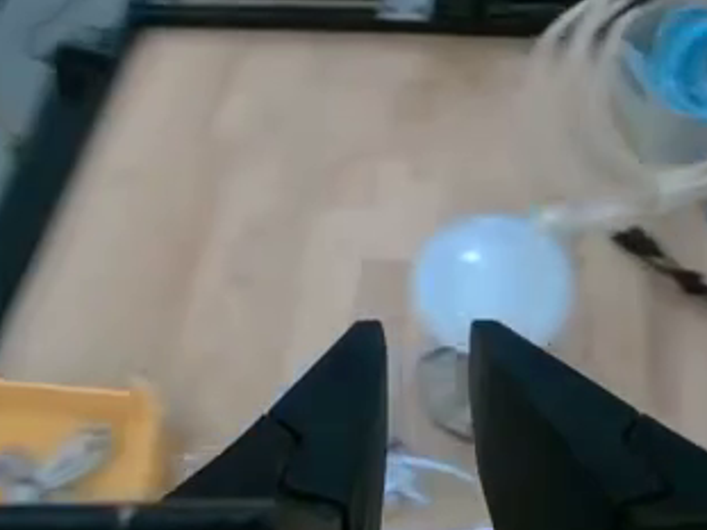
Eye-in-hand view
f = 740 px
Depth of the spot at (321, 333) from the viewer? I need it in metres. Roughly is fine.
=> Measured from the camera, the spot at (321, 333) is 0.61 metres away.
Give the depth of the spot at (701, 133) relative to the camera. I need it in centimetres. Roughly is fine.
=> From where the picture was taken, the spot at (701, 133) is about 62 centimetres away.
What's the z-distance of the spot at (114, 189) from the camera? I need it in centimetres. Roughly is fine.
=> The distance between the lens and the spot at (114, 189) is 71 centimetres.
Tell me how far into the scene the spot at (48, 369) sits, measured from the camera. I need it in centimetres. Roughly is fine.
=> Seen from the camera, the spot at (48, 369) lies at a depth of 62 centimetres.
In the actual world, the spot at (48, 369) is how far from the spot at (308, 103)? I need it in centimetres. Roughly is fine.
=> The 3D distance between the spot at (48, 369) and the spot at (308, 103) comes to 35 centimetres.
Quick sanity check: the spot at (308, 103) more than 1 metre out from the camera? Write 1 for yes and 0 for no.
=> 0
